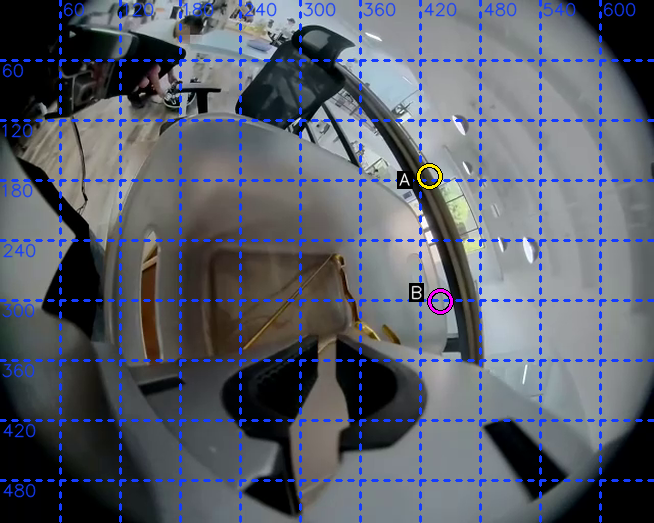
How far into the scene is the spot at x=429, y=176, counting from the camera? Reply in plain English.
That's 0.40 m.

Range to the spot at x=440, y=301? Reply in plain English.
It's 0.24 m away.

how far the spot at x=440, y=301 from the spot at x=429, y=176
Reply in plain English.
~0.40 m

